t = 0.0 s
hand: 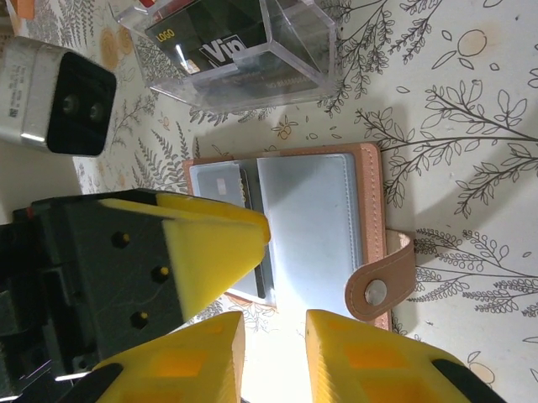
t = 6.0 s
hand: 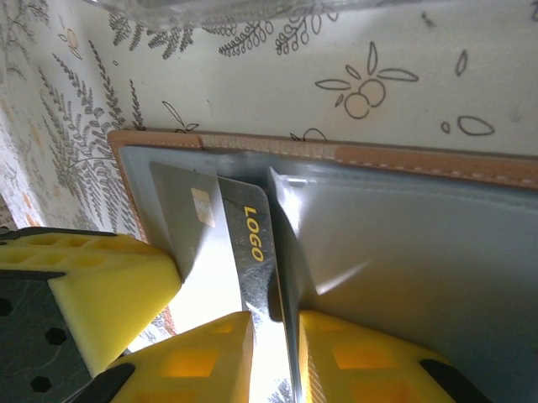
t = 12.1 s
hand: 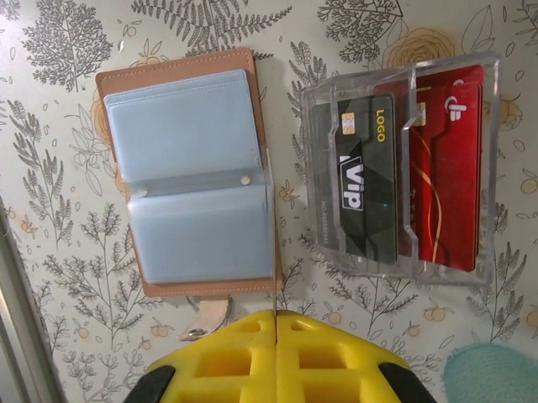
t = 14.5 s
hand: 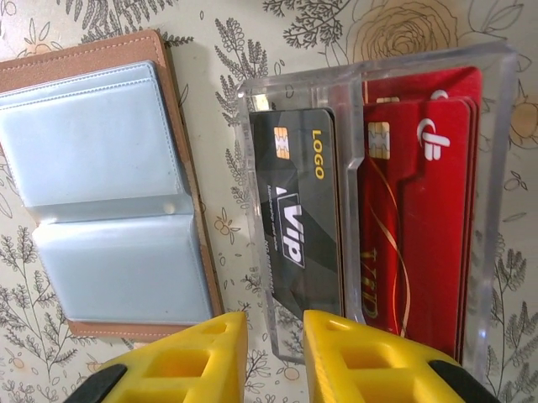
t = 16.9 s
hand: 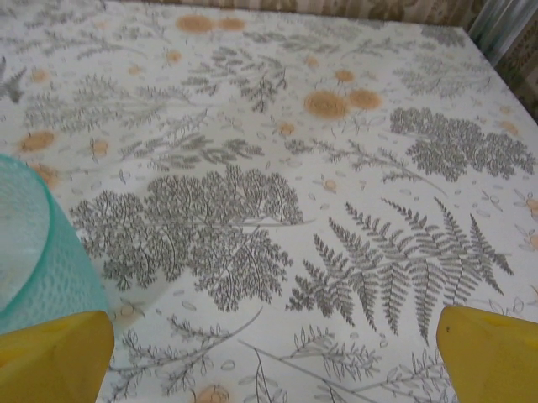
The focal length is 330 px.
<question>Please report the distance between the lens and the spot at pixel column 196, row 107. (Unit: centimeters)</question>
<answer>roughly 28.0 cm</answer>
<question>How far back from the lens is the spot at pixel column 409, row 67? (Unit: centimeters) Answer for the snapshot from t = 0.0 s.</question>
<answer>roughly 13.2 cm</answer>
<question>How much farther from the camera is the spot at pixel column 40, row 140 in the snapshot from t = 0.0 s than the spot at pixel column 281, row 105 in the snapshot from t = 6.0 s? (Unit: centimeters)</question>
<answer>5.3 cm</answer>
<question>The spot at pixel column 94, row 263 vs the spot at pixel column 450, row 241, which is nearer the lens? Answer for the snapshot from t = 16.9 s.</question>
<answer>the spot at pixel column 94, row 263</answer>
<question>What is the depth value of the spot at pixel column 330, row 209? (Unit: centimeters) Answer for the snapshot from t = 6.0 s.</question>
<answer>roughly 7.2 cm</answer>
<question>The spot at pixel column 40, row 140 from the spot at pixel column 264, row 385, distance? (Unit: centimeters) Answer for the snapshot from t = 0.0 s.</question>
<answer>roughly 22.6 cm</answer>
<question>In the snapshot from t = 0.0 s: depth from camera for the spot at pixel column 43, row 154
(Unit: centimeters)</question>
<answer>roughly 14.9 cm</answer>
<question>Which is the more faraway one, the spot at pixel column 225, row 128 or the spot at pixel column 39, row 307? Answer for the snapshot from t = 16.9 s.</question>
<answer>the spot at pixel column 225, row 128</answer>
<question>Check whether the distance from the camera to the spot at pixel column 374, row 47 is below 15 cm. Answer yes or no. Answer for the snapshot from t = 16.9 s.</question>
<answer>no</answer>
